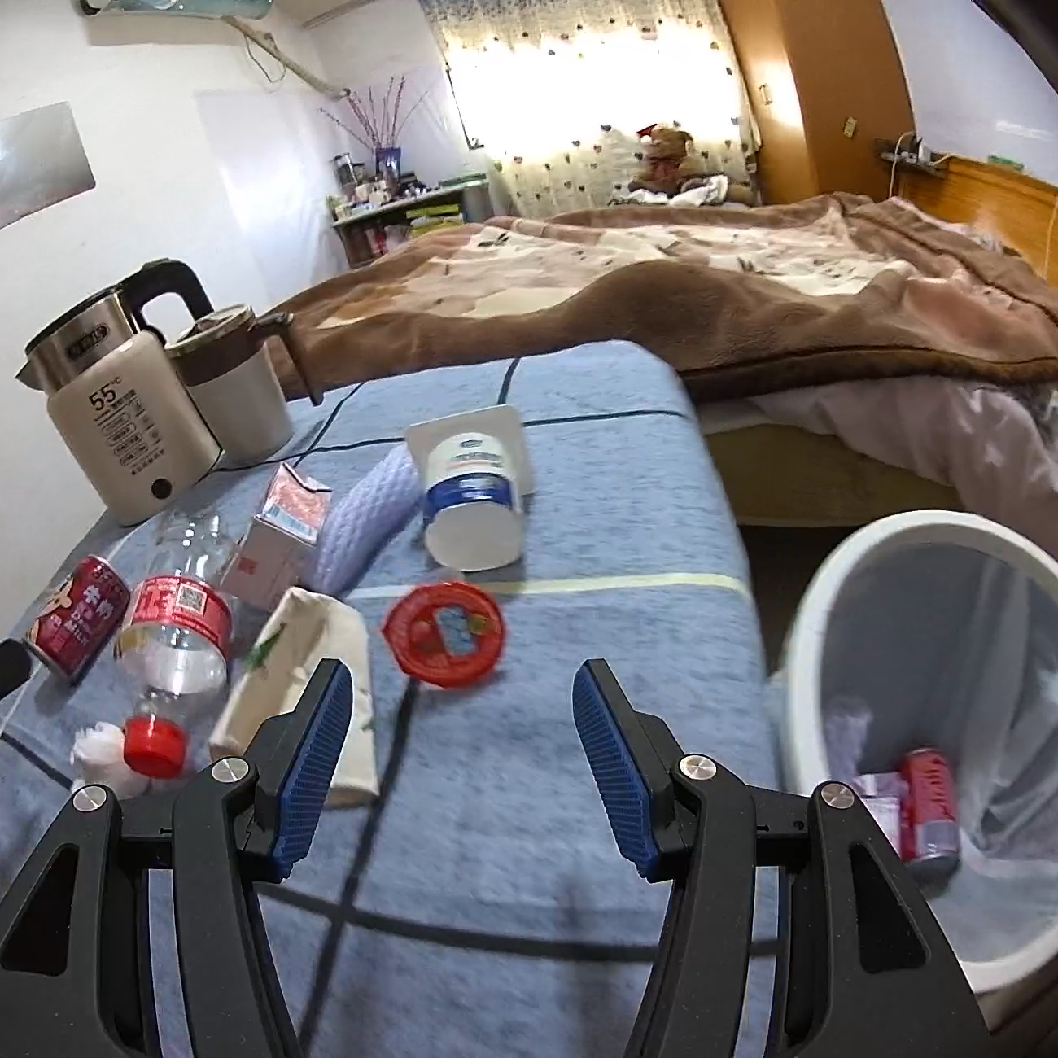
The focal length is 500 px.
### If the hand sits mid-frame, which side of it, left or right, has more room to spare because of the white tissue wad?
right

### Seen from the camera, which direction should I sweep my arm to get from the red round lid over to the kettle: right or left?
left

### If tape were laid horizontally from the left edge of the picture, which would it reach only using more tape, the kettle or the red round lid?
the red round lid

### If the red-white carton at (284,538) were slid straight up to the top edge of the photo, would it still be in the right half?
no

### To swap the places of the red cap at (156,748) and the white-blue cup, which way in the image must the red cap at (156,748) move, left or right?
right

